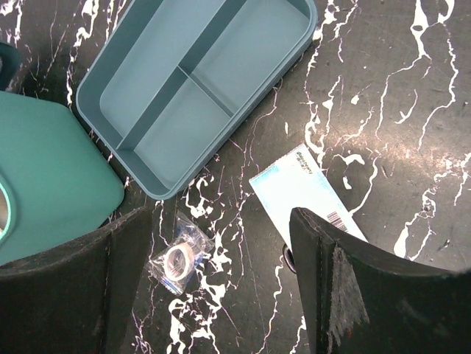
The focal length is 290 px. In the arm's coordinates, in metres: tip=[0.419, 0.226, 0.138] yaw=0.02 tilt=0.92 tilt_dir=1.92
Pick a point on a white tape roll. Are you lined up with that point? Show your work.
White tape roll: pixel (175, 272)
Where the gripper would land if lowered vertically: (273, 195)
Error right in the picture ≈ -0.101 m
Error up in the picture ≈ -0.081 m
Picture right, in the arm's axes = (cos(yaw), sin(yaw)) = (cos(0.02), sin(0.02)) = (1.000, 0.020)
Picture up, in the arm's axes = (-sin(yaw), cos(yaw)) = (-0.020, 1.000)
Move = error right · picture right + error up · picture up = -0.101 · (1.000, 0.020) + (-0.081) · (-0.020, 1.000) = (-0.099, -0.083) m
Goal = tip + move = (0.419, 0.226) + (-0.099, -0.083) = (0.320, 0.143) m
Distance to move = √((-0.099)² + (-0.083)²) = 0.129 m
Lined up (within 0.02 m)? 0.129 ≥ 0.02, so no
